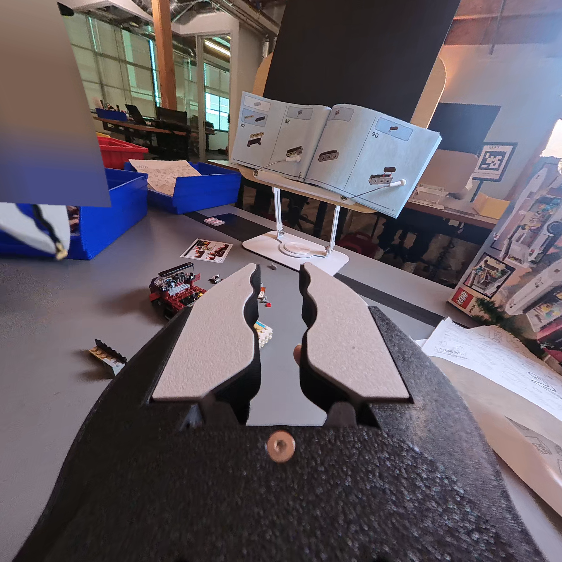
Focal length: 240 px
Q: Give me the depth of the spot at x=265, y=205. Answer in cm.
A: ~235.0 centimeters
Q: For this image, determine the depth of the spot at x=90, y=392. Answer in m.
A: ~0.221 meters
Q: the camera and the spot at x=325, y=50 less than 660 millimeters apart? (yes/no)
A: yes
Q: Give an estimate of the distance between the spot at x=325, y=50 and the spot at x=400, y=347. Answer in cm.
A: ~52.9 centimeters
